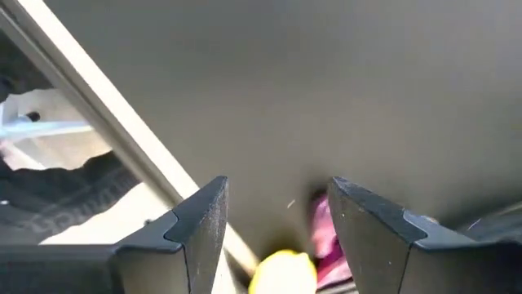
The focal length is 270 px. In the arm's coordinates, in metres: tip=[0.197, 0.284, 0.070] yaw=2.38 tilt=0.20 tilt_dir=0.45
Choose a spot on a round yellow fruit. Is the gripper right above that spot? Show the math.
Round yellow fruit: at (281, 273)
Where the gripper would land: (285, 110)
Error right in the picture ≈ 0.005 m
Error up in the picture ≈ -0.137 m
Picture right, in the arm's axes = (cos(yaw), sin(yaw)) = (cos(2.38), sin(2.38)) = (-0.724, 0.690)
Picture up, in the arm's axes = (-sin(yaw), cos(yaw)) = (-0.690, -0.724)
Move = error right × picture right + error up × picture up = 0.005 × (-0.724, 0.690) + (-0.137) × (-0.690, -0.724) = (0.091, 0.103) m
Target = tip + move = (0.197, 0.284) + (0.091, 0.103) = (0.288, 0.387) m
Distance to move = √(0.091² + 0.103²) = 0.137 m
Lined up (within 0.02 m)? 0.137 ≥ 0.02, so no
